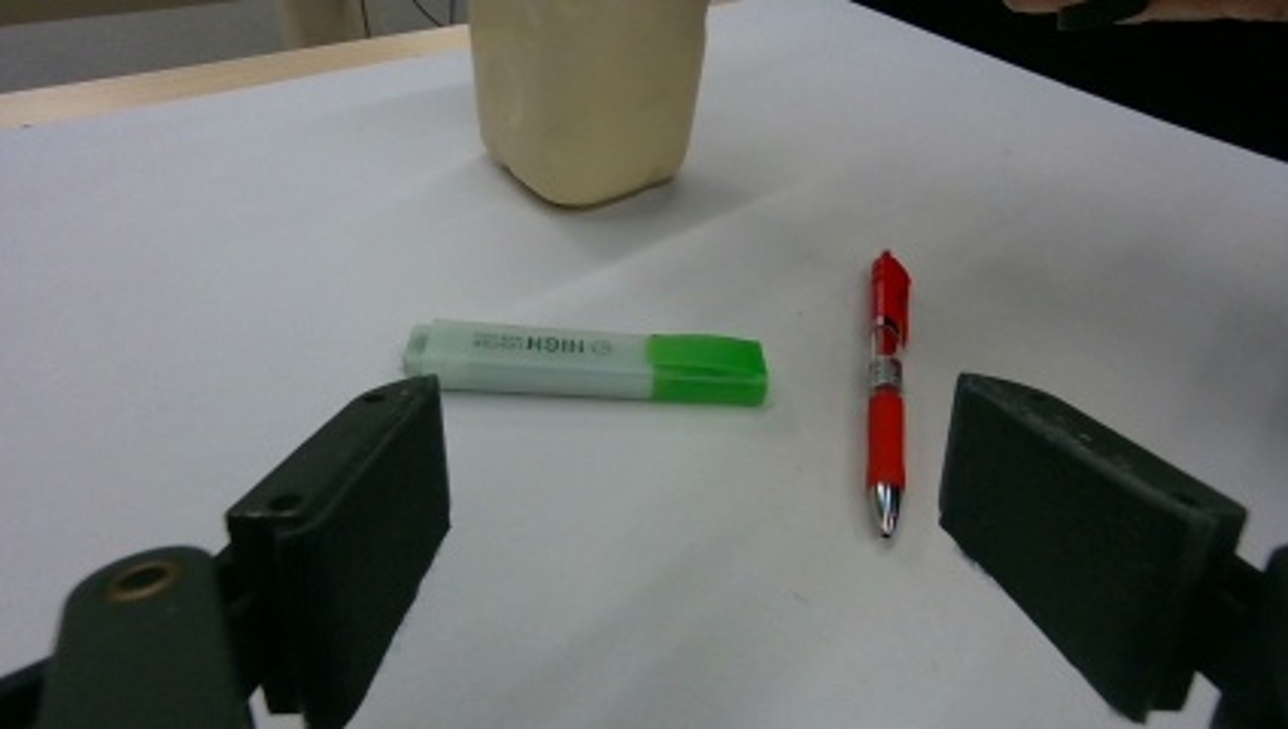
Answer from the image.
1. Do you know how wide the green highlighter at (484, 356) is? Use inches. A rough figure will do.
About 1 in
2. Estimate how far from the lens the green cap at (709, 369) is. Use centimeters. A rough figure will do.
About 22 cm
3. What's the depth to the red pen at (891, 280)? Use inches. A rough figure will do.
About 11 in
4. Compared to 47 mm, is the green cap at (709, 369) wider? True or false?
False
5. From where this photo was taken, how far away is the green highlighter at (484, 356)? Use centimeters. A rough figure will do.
About 22 cm
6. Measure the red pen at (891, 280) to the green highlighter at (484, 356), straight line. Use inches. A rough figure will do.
About 7 in
